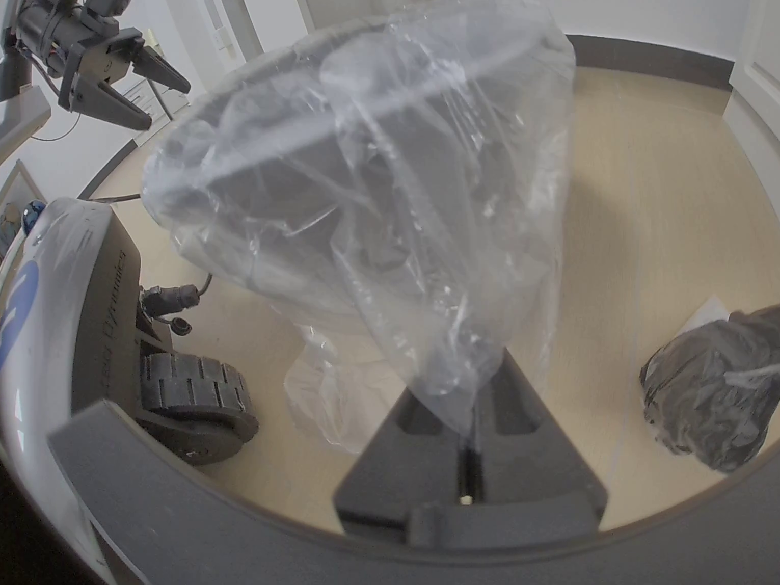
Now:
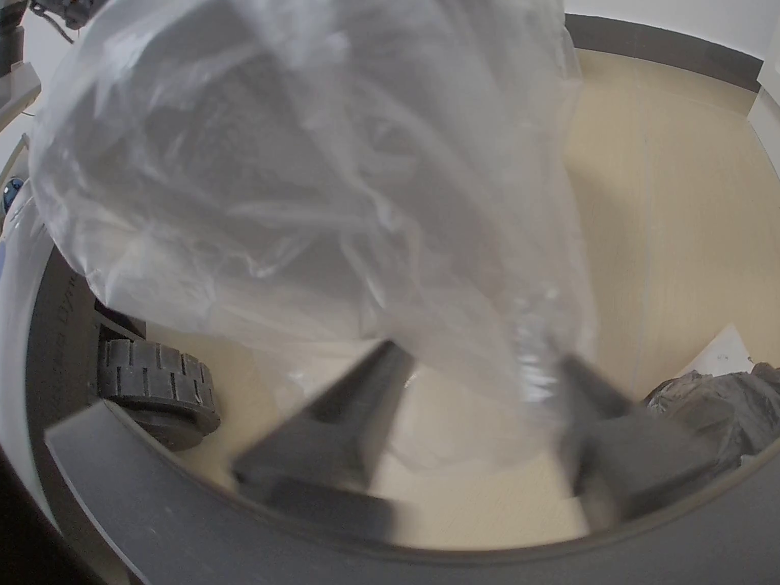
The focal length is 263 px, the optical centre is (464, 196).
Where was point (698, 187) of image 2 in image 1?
[678, 184]
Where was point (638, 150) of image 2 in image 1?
[622, 155]
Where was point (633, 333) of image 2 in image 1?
[629, 309]
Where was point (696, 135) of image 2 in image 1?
[674, 138]
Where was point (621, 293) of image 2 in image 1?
[616, 277]
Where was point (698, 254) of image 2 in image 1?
[680, 240]
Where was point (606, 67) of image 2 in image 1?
[589, 81]
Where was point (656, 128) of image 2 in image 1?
[637, 134]
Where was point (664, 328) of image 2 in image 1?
[655, 304]
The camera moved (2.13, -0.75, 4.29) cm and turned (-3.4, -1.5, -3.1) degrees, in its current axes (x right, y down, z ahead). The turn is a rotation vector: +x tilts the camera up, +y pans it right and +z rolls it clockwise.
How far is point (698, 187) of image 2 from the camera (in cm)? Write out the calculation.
Same point in image 1: (678, 184)
Lens distortion: too large to triangulate
Depth ≈ 28.4 cm
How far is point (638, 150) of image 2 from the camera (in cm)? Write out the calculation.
Same point in image 1: (622, 155)
Lens distortion: too large to triangulate
Depth ≈ 34.4 cm
